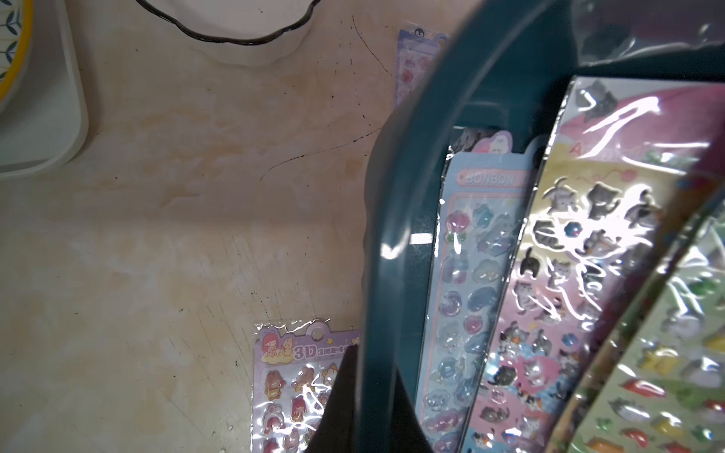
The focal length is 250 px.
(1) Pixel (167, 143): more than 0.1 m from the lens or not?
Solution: yes
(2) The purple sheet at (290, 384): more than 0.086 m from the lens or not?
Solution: yes
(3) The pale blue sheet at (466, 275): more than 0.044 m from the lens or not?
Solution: yes
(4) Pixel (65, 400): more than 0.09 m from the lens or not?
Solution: yes
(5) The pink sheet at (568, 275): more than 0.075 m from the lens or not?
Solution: yes
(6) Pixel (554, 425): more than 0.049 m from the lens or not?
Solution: yes
